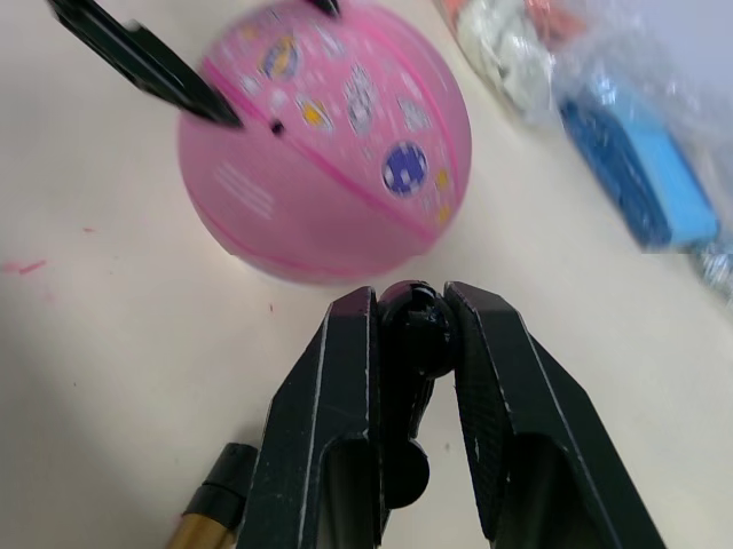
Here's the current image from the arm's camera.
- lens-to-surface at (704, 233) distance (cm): 46.8
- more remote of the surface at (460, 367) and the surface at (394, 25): surface at (394, 25)
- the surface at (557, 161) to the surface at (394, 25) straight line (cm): 34.3
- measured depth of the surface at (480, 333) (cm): 7.4
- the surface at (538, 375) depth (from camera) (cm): 6.6
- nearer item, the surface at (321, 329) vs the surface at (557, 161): surface at (321, 329)
